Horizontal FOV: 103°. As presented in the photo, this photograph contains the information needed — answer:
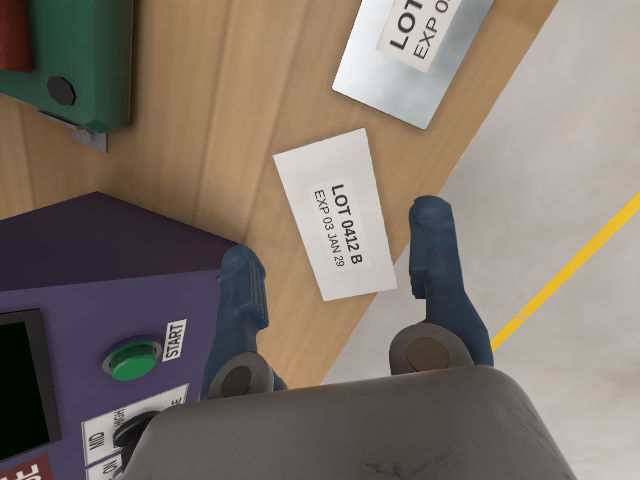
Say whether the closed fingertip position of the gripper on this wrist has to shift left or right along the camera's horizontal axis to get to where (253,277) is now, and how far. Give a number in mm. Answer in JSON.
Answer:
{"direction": "left", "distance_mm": 33}

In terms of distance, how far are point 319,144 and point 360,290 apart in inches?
4.46

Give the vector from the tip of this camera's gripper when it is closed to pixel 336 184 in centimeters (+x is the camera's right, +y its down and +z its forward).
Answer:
(0.6, -3.6, 4.3)

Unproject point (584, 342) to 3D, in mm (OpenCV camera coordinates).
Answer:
(1384, 536, 1331)

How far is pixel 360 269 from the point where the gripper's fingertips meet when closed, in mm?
78

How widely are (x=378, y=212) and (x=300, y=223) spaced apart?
0.179 ft

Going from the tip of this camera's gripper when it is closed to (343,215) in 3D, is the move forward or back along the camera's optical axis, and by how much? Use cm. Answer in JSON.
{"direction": "forward", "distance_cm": 5.2}

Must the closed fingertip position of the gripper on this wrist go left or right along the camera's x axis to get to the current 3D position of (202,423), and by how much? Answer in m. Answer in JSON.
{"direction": "left", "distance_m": 0.027}

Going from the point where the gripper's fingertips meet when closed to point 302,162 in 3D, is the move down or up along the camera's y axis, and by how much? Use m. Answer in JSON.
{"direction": "up", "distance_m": 0.049}

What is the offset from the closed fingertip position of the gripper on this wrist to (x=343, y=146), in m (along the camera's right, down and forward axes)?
(0.009, -0.057, 0.033)

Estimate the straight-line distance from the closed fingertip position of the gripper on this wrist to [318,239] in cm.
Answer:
6.2

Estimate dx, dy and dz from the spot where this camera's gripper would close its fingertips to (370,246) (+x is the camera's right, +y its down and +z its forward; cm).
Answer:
(3.2, 0.5, 6.1)

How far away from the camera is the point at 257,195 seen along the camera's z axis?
0.581 ft

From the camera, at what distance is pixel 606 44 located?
809mm

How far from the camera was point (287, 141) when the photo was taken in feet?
0.53

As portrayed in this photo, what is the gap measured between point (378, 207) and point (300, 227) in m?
0.06

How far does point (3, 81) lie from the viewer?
134 mm

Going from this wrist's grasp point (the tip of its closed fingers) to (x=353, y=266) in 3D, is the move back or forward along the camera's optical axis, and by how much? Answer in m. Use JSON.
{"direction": "forward", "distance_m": 0.069}

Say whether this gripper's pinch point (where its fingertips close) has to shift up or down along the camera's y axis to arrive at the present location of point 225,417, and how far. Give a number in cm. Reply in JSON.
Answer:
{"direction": "down", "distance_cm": 3.4}

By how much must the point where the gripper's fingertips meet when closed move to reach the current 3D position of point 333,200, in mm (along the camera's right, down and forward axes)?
(4, -26, 48)
